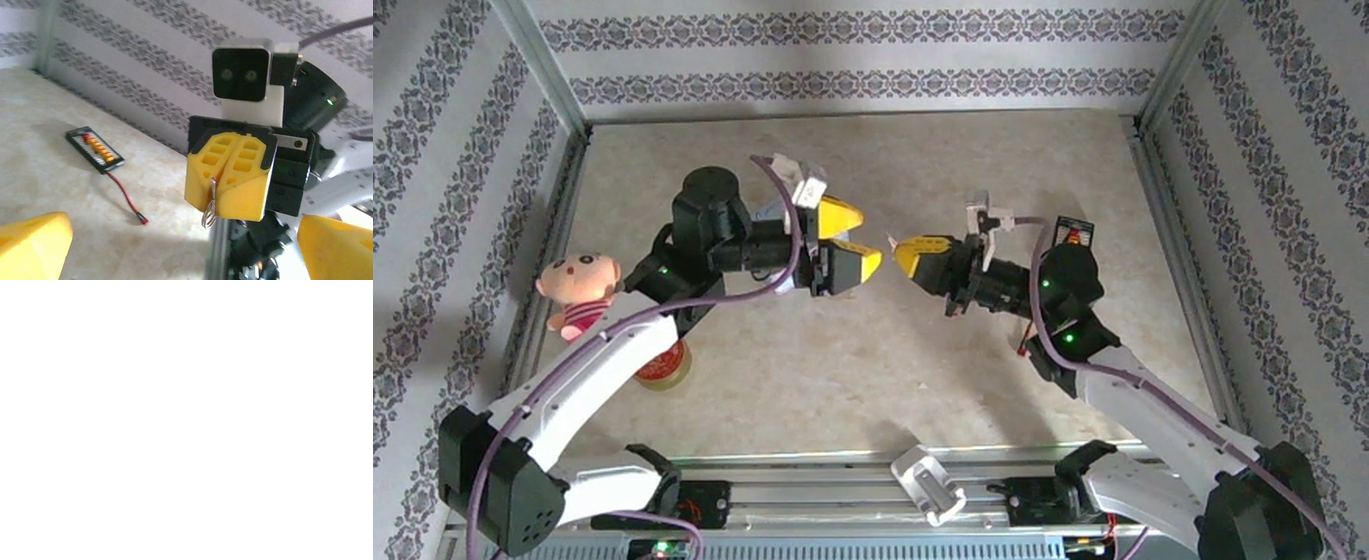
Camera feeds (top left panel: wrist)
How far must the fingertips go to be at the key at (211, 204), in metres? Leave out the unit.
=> 0.035
